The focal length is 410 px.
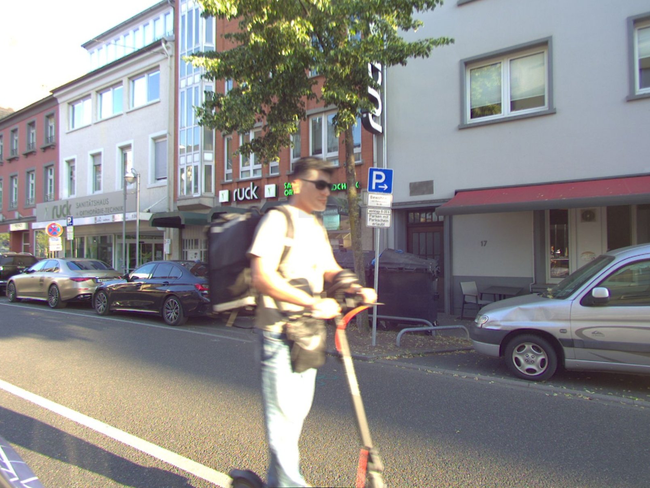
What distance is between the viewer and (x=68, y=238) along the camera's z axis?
20.4 metres

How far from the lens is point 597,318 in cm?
463

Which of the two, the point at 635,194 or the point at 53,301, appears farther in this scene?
the point at 53,301

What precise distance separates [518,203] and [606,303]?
3.23 meters

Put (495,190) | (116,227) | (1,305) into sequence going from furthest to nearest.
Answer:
1. (116,227)
2. (1,305)
3. (495,190)

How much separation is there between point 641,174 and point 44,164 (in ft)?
85.8

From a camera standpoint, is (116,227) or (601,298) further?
(116,227)

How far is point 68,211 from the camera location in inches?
719

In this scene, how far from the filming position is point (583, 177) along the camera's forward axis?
28.6ft

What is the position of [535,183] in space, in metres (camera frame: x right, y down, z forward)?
(4.63, -1.30, 8.99)

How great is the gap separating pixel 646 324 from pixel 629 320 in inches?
6.0

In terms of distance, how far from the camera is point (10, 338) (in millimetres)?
7173

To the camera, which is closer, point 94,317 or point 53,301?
point 94,317

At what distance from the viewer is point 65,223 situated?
18102mm

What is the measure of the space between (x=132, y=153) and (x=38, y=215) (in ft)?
21.2

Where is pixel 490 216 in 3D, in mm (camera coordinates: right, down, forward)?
(3932, -623, 9700)

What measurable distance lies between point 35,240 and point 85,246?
595 cm

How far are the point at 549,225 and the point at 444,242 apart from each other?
7.87ft

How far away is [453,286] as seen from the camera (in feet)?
33.1

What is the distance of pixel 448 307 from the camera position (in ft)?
33.7

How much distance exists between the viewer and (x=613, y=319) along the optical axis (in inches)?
181

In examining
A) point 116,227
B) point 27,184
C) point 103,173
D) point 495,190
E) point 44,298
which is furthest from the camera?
point 27,184

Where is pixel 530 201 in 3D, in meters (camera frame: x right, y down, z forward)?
(3.76, -0.76, 7.48)
